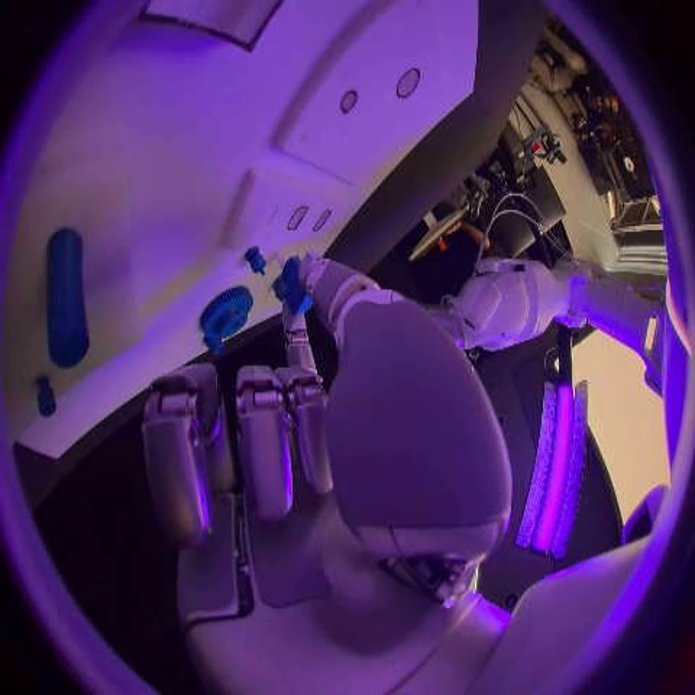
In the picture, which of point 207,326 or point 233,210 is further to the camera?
point 207,326

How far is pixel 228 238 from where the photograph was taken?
4.54 inches

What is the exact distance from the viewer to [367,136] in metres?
0.115

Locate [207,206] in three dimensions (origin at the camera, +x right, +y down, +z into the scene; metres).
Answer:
(-0.077, -0.065, 0.086)

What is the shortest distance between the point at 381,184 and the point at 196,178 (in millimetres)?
209

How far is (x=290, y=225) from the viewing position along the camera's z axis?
151 mm

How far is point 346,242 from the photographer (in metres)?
0.307

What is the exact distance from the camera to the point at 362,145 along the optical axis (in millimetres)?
121

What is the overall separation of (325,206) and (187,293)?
0.441 ft

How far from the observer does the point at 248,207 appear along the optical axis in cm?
10.3

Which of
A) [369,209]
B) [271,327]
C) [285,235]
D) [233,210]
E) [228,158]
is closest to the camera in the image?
[228,158]

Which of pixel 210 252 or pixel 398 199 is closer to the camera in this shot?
pixel 210 252

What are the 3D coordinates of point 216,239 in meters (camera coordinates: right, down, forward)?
(-0.087, -0.060, 0.111)

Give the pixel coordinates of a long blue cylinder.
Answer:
(65, 297)

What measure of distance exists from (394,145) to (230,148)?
14.9 centimetres

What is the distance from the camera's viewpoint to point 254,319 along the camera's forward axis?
28.5 centimetres

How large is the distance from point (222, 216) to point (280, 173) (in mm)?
43

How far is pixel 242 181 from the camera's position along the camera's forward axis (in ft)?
0.299
